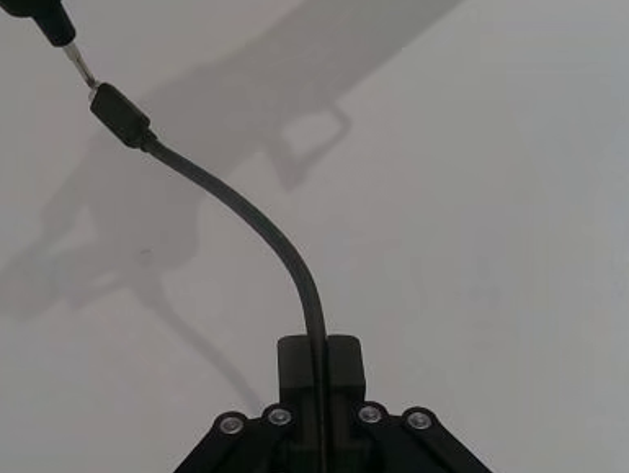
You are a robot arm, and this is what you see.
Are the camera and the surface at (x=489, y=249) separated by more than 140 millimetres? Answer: yes
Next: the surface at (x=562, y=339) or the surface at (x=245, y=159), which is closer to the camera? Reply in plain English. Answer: In the comparison between the surface at (x=562, y=339) and the surface at (x=245, y=159), the closer to the camera is the surface at (x=562, y=339).
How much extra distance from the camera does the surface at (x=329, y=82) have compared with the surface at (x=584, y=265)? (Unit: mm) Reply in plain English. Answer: In this image, the surface at (x=329, y=82) is behind the surface at (x=584, y=265) by roughly 98 millimetres.
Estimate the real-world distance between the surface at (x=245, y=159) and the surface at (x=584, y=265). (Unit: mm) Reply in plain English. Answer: The distance of the surface at (x=245, y=159) from the surface at (x=584, y=265) is about 188 millimetres.
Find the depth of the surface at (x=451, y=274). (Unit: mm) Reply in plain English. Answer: The z-distance from the camera to the surface at (x=451, y=274) is 303 millimetres.
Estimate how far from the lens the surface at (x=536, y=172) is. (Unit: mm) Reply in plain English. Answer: The surface at (x=536, y=172) lies at roughly 325 millimetres from the camera.
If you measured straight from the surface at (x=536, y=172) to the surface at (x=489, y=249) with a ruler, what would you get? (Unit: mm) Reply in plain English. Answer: Going straight from the surface at (x=536, y=172) to the surface at (x=489, y=249) covers 50 millimetres.
